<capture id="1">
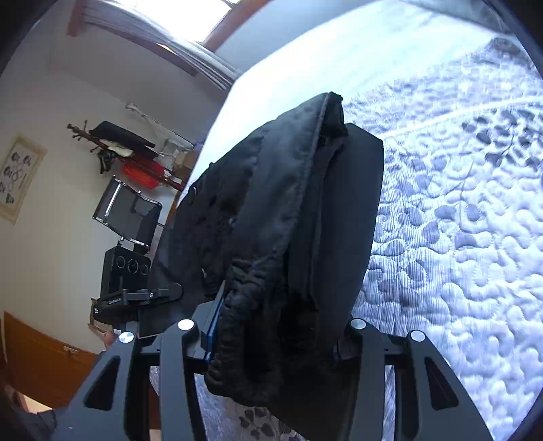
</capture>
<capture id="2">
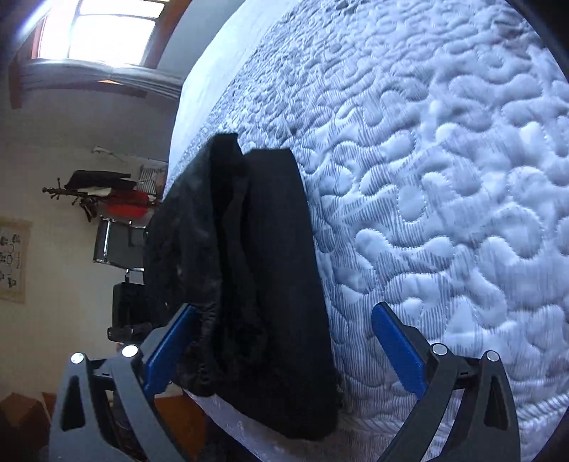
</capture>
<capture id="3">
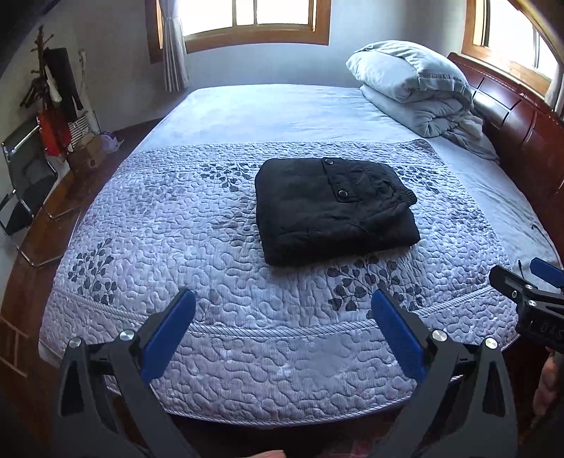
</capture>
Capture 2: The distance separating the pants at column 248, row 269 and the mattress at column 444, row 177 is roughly 0.13 metres.
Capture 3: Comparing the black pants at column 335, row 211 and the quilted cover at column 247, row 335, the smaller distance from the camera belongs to the quilted cover.
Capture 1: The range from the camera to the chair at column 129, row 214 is 1.64 metres.
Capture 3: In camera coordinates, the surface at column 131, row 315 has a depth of 0.30 metres.
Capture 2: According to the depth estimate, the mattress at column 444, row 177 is 0.09 metres from the camera.
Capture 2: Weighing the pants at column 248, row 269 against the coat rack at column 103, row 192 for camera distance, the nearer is the pants.
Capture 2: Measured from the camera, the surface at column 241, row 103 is 0.34 metres away.
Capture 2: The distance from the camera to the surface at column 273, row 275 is 0.14 metres.
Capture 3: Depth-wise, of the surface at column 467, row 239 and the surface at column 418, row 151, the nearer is the surface at column 467, row 239.
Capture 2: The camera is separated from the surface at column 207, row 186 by 0.12 metres.
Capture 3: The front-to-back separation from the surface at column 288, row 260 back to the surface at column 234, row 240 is 0.06 metres.
